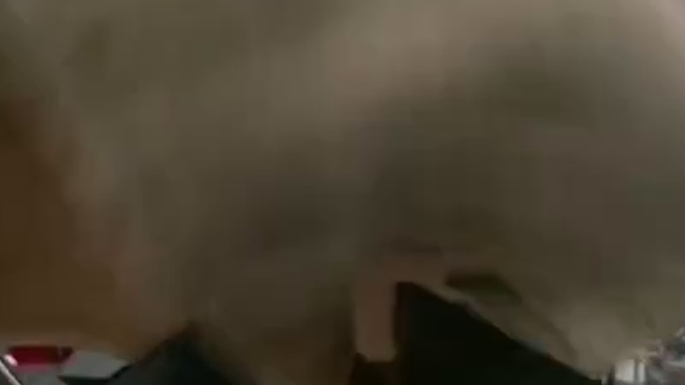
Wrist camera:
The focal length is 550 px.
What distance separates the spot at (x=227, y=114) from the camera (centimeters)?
7.8 centimeters
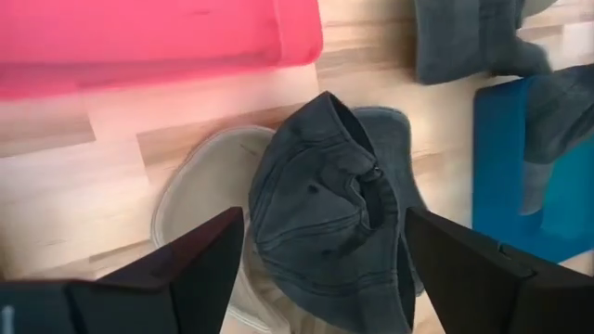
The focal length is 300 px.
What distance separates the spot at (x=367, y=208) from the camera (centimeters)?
26.2 centimeters
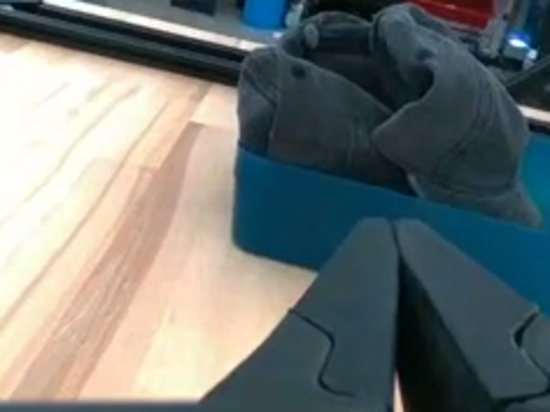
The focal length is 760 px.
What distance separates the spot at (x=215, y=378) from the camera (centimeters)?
38.0 centimeters
